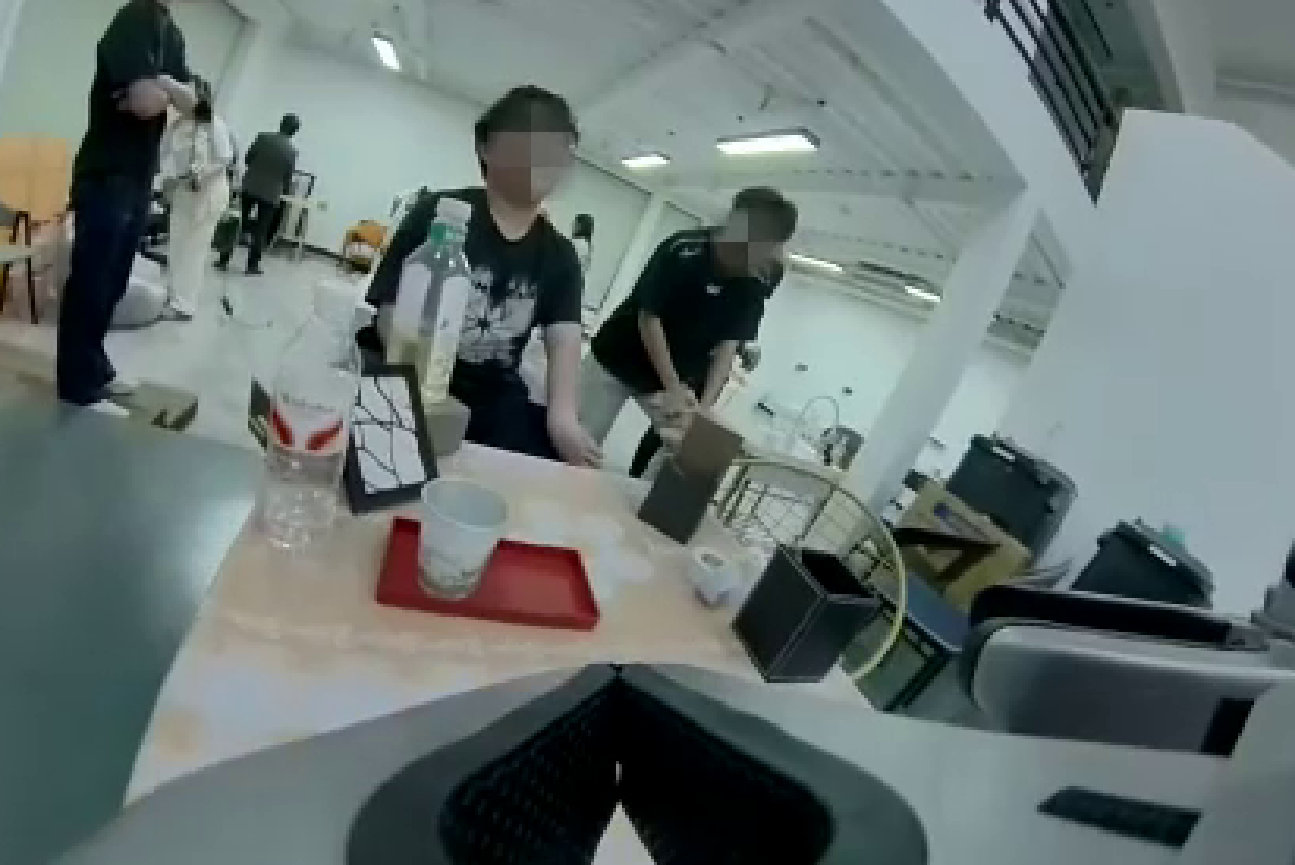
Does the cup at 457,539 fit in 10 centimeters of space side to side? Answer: Yes
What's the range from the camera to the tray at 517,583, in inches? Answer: Roughly 16.9 inches
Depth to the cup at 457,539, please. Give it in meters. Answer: Roughly 0.351 meters
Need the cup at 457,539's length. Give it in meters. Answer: Roughly 0.098 meters
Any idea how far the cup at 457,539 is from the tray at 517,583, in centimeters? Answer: Roughly 10.3 centimeters
